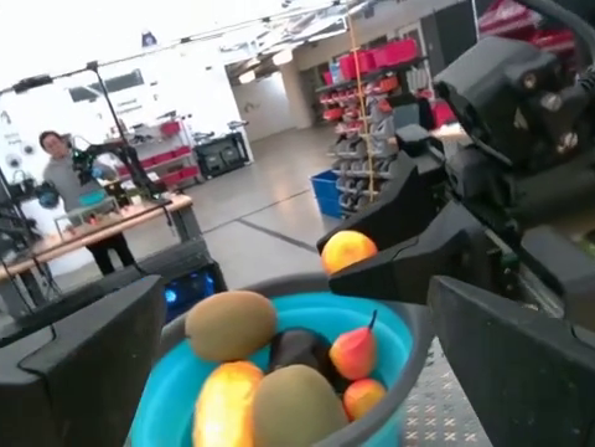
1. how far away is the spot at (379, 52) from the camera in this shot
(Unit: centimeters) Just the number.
291.1
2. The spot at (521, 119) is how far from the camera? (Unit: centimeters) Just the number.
18.1
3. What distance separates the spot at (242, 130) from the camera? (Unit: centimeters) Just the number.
521.3
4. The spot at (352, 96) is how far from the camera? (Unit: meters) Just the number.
3.278
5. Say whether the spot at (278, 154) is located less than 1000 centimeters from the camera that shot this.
yes
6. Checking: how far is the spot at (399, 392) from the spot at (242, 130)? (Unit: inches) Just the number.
206.5
